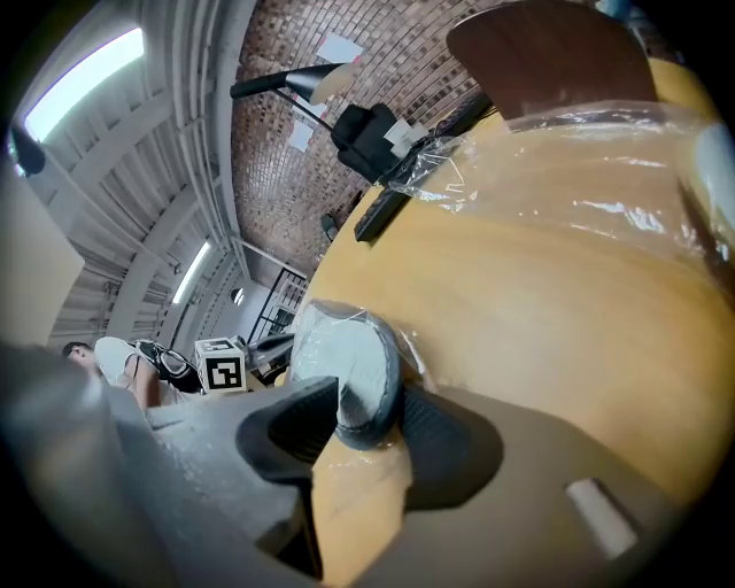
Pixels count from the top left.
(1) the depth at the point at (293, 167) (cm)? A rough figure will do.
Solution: Close to 164 cm.
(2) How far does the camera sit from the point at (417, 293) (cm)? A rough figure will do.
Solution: Roughly 14 cm from the viewpoint.
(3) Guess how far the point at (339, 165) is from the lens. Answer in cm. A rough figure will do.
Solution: About 152 cm from the camera.
